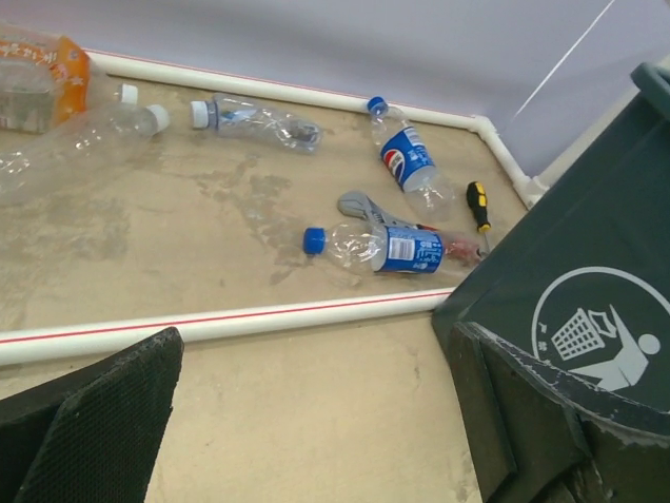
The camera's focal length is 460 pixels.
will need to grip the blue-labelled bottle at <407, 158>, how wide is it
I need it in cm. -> 6.3
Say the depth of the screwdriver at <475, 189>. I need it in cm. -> 75.5
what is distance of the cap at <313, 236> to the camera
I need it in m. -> 0.532
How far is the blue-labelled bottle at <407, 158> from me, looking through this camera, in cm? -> 68.2
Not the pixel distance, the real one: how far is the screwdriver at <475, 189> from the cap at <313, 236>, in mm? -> 349
